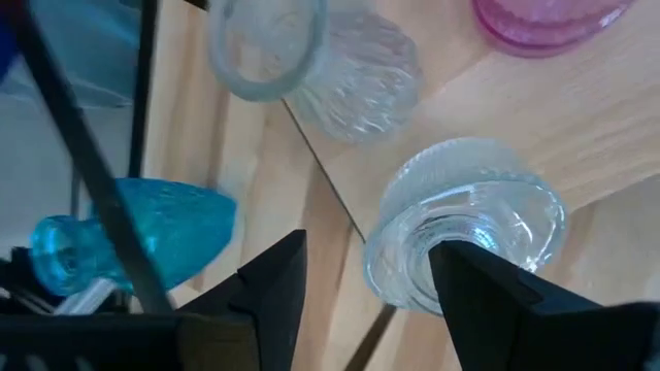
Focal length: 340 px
What's the approach-axis offset to the small blue vase located at (x=184, y=215) from the fingertips in inches? Return JSON.
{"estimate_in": 4.7}

Is the pointing axis of your fingers within 2 inches of the small blue vase located at (x=184, y=215)? Return JSON.
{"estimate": false}

